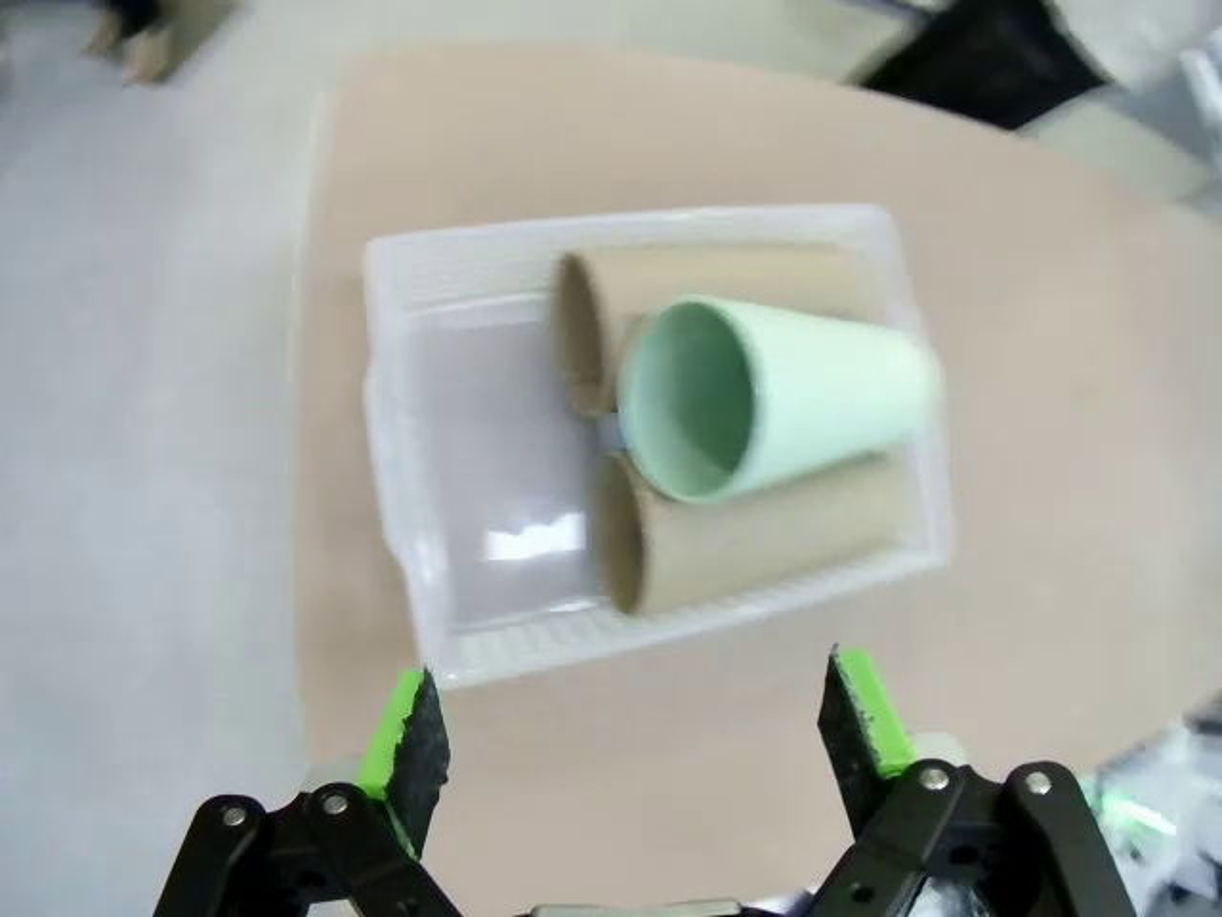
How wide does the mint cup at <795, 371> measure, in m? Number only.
0.074

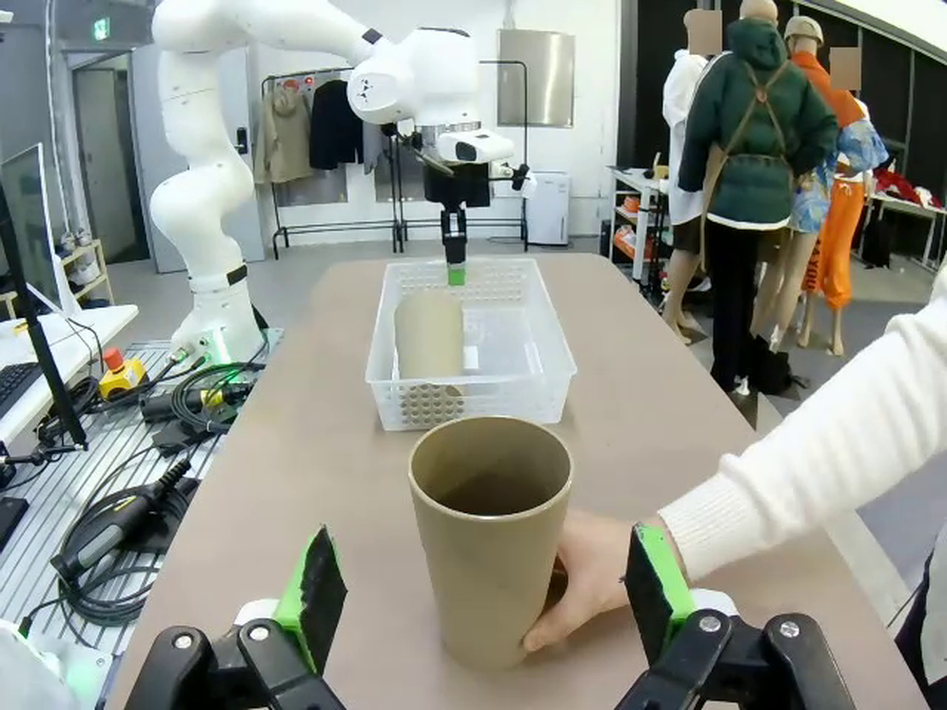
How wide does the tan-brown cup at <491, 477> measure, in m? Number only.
0.069

